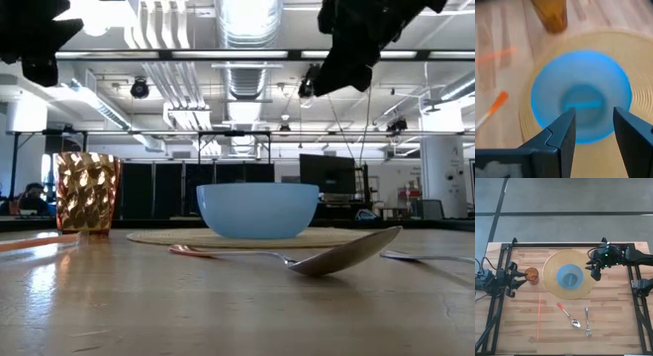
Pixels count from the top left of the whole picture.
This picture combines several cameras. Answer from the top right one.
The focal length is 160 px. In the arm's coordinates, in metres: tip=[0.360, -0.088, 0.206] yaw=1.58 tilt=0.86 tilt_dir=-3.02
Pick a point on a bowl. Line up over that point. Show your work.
Bowl: at (580, 96)
Where the gripper would land: (604, 153)
Error right in the image ≈ -0.045 m
Error up in the image ≈ 0.113 m
Image right, in the arm's axes = (cos(yaw), sin(yaw)) = (cos(1.58), sin(1.58)) = (-0.009, 1.000)
Image up, in the arm's axes = (-sin(yaw), cos(yaw)) = (-1.000, -0.009)
Move = error right × image right + error up × image up = -0.045 × (-0.009, 1.000) + 0.113 × (-1.000, -0.009) = (-0.113, -0.046) m
New position = tip + move = (0.360, -0.088) + (-0.113, -0.046) = (0.247, -0.134) m
Distance to move = √((-0.113)² + (-0.046)²) = 0.122 m
Lined up already (within 0.02 m)? 0.122 ≥ 0.02, so no
